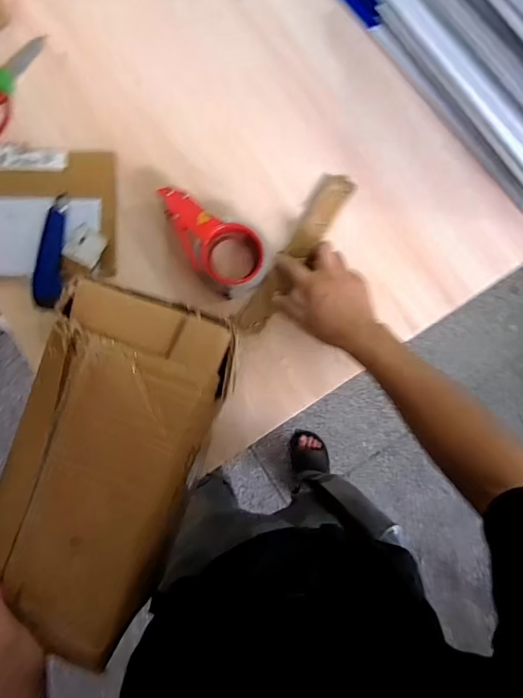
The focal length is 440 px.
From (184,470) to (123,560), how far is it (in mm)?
84

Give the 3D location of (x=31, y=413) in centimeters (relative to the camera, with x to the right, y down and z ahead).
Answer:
(-19.0, 5.4, 36.2)

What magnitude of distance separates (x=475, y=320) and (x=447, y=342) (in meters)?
0.110

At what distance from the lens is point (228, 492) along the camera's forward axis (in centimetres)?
118.8

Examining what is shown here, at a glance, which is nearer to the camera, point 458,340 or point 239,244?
point 239,244

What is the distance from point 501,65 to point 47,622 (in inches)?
28.72

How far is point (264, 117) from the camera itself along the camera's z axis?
2.008 feet

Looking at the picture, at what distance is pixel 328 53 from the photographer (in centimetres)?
62.0

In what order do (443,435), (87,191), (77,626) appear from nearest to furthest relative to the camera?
(77,626), (443,435), (87,191)

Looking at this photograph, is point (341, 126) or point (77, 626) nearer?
point (77, 626)

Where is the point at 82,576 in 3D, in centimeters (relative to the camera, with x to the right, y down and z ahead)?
(-14.2, 18.0, 34.6)

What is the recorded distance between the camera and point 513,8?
463mm

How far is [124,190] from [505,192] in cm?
53.6

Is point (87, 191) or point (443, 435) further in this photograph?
point (87, 191)

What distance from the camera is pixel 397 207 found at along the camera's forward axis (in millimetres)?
633

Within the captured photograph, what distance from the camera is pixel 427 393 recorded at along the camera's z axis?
0.439 metres

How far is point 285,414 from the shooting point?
60.4 cm

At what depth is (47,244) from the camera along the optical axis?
57.9cm

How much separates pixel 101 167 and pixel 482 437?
0.578m

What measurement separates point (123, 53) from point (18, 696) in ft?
2.394

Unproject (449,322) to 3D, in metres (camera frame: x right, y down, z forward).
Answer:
(0.612, -0.086, 1.427)

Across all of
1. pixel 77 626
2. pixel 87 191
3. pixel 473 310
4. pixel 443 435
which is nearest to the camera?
pixel 77 626

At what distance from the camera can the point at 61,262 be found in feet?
1.903
